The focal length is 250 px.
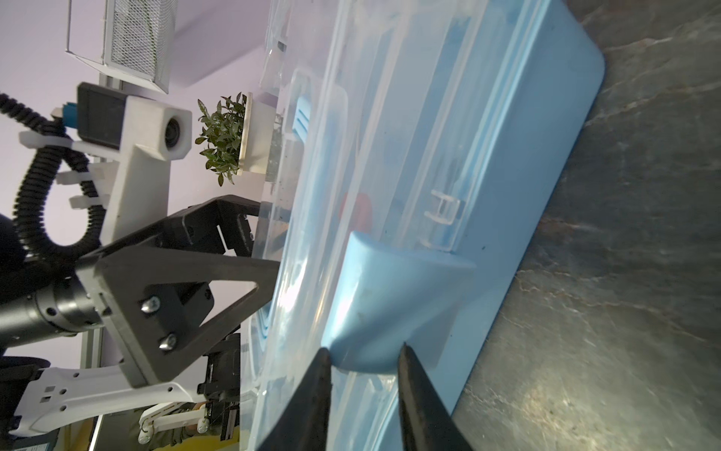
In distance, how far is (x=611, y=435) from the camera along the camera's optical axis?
10.4 cm

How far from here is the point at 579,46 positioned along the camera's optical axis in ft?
0.322

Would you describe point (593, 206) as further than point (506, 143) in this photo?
Yes

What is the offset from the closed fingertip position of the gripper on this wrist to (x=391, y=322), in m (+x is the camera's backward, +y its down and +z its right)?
(0.012, -0.019, 0.010)

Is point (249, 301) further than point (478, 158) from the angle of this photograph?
Yes

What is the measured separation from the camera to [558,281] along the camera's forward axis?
0.126 meters

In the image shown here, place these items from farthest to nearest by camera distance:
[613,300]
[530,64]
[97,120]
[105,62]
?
[105,62] → [97,120] → [613,300] → [530,64]

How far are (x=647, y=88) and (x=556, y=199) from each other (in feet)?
0.171

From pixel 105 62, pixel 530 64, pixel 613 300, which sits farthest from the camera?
pixel 105 62

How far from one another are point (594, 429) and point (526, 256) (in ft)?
0.239

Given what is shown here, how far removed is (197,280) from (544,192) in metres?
0.177

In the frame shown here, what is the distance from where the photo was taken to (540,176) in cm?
11.9

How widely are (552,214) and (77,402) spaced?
531mm

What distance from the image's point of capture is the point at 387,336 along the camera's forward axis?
0.277ft

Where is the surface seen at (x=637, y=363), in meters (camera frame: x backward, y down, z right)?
(-0.100, 0.053, 0.110)

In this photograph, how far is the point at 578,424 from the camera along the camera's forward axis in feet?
0.374

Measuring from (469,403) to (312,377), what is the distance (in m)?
0.134

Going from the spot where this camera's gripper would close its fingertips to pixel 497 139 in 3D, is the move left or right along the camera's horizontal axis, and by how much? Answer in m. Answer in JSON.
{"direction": "right", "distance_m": 0.049}

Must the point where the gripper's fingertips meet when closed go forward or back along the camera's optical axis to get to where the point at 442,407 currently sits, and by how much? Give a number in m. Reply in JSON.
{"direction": "back", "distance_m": 0.026}

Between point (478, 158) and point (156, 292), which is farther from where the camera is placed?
point (156, 292)

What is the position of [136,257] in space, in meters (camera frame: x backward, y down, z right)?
(-0.113, 0.016, -0.100)

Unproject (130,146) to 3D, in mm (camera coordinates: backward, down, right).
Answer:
(-139, -38, -127)

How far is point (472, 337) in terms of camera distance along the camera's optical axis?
0.483ft

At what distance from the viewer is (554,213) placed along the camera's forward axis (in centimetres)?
13.1

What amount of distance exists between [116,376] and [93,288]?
0.359 meters

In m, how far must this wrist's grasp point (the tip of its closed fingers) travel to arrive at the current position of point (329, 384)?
0.015

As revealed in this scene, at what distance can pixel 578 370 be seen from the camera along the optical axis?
11.6cm
